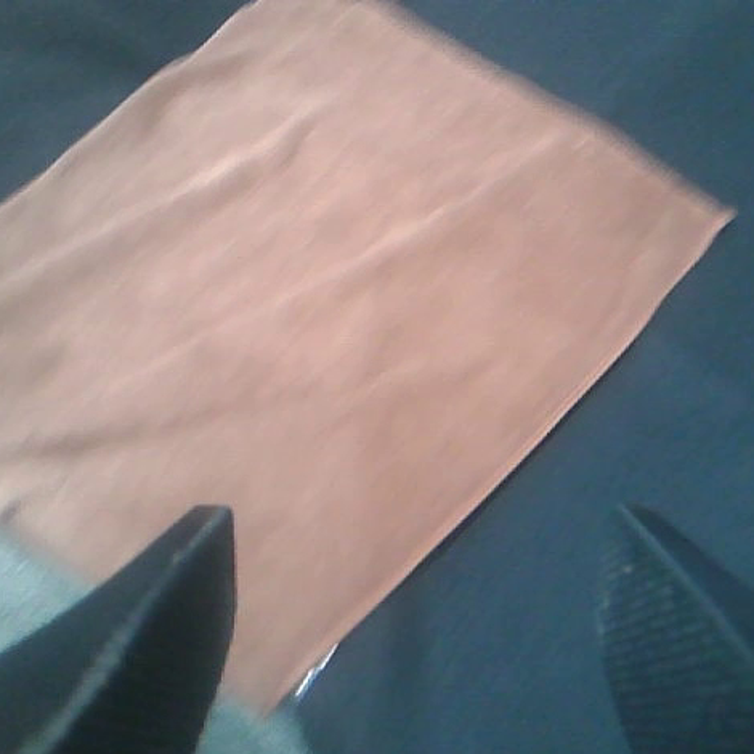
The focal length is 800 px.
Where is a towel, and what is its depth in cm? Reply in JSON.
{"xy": [307, 304], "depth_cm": 38.1}
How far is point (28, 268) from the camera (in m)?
0.386
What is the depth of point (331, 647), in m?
0.323
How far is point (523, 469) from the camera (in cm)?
35.6
